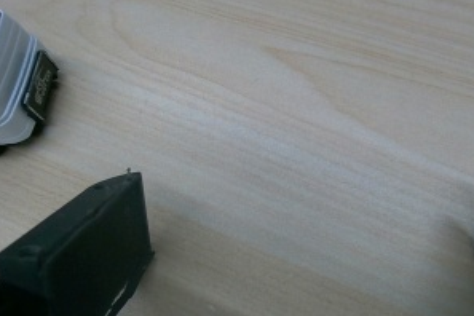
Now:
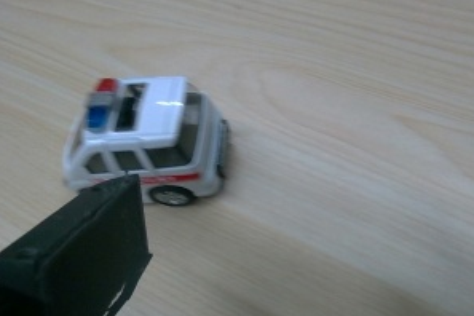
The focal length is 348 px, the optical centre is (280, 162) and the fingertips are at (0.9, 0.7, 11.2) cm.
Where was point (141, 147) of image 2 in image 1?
out of view
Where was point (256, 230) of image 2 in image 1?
[76, 183]
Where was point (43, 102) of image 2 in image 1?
out of view
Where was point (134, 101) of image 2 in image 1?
out of view
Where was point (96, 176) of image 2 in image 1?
out of view
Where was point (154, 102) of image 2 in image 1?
out of view
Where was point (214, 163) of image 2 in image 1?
[19, 101]
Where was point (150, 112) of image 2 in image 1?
out of view
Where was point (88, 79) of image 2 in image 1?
out of view
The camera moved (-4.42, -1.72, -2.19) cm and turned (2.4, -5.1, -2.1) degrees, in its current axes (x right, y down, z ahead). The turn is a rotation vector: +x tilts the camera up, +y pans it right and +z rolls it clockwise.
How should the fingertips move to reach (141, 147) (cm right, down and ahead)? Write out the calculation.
Same point in image 1: out of view, so can't triangulate
Depth ≈ 11.8 cm
Right of the camera = (x − centre x) × depth ÷ focal length = (141 − 280) × 11.8 ÷ 348 = -4.7 cm
Down from the camera = (y − centre y) × depth ÷ focal length = (147 − 162) × 11.8 ÷ 348 = -0.5 cm
From the fingertips = (right, down, depth) − fingertips = (-4.7, -0.5, 11.8) − (0.9, 0.7, 11.2) = (-5.6, -1.2, 0.6) cm
Is that point where the fingertips would close? no
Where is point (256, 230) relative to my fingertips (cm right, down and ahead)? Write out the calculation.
Same point in image 1: (76, 183)
Lens distortion: small
Corrected for the turn = (76, 183) rotated by (-2.4, 5.1, 2.1) degrees = (114, 190)
Parallax in x = 114 − 256 = -142 px
Pixels from centre = 114 − 280 = -166 px
Depth = (focal length × move right − pixels from centre × move ahead) ÷ parallax = (348 × (-4.42) − (-166) × (-2.19)) ÷ (-142) = (-1538.16 − 363.54) ÷ (-142) = -1901.7 ÷ (-142) = 13.4 cm
Right of the camera = (x − centre x) × depth ÷ focal length = (256 − 280) × 13.4 ÷ 348 = -0.9 cm
Down from the camera = (y − centre y) × depth ÷ focal length = (230 − 162) × 13.4 ÷ 348 = 2.6 cm
From the fingertips = (right, down, depth) − fingertips = (-0.9, 2.6, 13.4) − (0.9, 0.7, 11.2) = (-1.8, 1.9, 2.2) cm
Is that point where the fingertips would close? no
